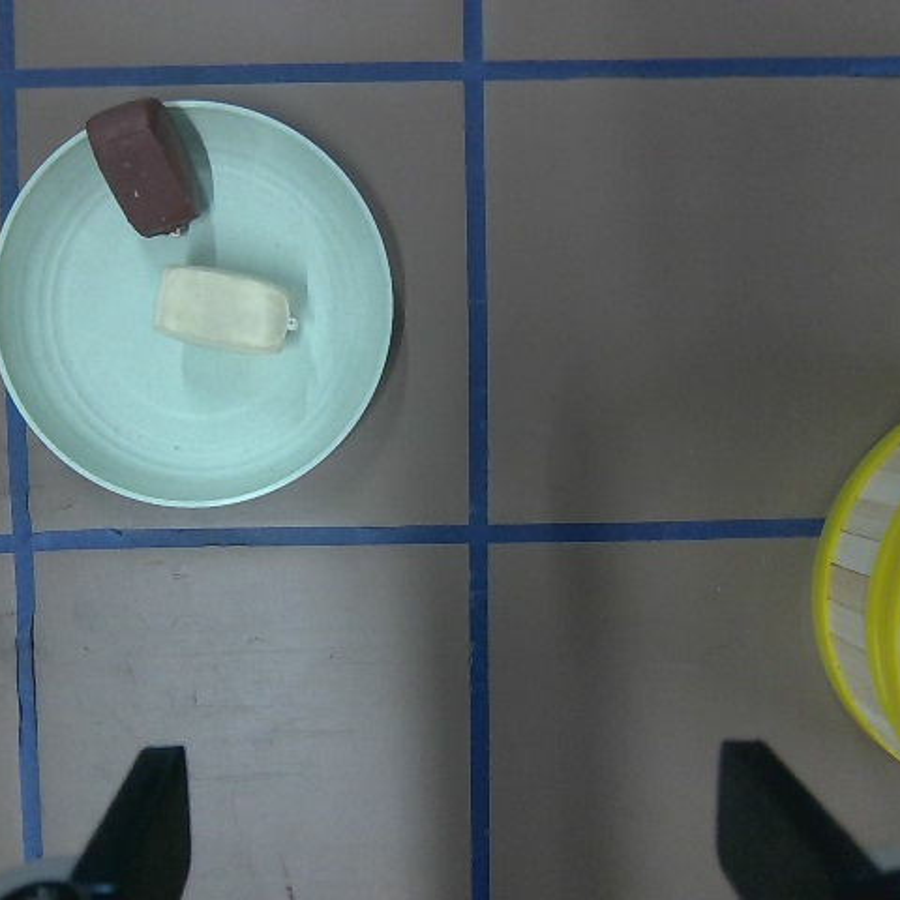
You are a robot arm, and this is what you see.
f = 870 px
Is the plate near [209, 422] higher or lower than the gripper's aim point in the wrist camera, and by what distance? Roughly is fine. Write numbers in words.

four centimetres up

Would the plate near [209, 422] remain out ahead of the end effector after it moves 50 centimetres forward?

nope

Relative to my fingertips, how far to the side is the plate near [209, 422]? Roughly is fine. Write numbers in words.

ten centimetres left

